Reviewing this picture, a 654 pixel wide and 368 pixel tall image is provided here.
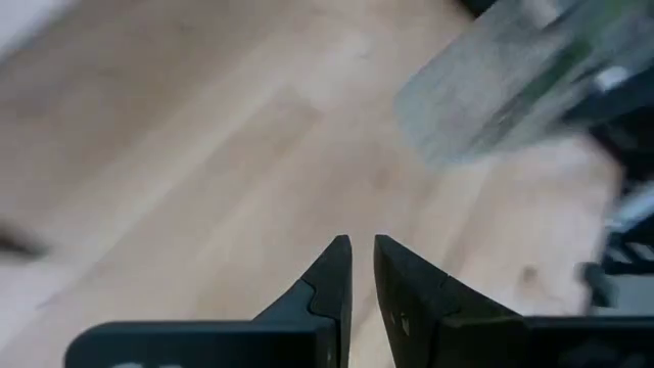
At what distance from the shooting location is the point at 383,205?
0.33m

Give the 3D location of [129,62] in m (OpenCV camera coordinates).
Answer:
(-0.170, -0.106, 0.279)

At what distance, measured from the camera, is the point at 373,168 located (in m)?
0.34

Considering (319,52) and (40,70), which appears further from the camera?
(319,52)

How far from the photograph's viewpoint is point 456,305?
61 millimetres

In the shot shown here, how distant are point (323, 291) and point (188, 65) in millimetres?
292

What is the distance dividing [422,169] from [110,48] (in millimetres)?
312

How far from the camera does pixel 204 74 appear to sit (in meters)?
0.30

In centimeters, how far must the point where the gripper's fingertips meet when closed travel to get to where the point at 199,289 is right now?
18.9

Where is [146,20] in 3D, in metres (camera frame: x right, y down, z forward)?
(-0.164, -0.150, 0.294)

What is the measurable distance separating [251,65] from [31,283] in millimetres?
242

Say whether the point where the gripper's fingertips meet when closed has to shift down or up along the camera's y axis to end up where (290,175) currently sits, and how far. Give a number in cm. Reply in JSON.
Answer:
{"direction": "up", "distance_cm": 3.0}

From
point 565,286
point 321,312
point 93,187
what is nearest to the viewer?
point 321,312

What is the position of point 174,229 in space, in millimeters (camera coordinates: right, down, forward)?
(-121, 33, 257)

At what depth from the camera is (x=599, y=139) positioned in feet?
1.58

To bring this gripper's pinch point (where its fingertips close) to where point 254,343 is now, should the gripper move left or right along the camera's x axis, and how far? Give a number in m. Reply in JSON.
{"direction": "left", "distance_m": 0.018}

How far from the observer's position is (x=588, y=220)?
430 millimetres

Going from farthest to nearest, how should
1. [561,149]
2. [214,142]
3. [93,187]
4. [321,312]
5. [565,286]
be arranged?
[561,149]
[565,286]
[214,142]
[93,187]
[321,312]

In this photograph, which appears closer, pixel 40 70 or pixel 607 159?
pixel 40 70

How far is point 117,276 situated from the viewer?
235 millimetres

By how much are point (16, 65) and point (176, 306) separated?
218 mm

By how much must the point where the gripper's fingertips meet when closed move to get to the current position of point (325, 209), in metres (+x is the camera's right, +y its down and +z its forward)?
(-0.014, 0.001, 0.196)

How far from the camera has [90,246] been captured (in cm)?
23.4

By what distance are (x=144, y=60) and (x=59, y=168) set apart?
0.366 feet

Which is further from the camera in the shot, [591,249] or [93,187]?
[591,249]

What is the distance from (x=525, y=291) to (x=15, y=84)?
0.50 metres

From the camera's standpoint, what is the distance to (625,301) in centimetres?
41.5
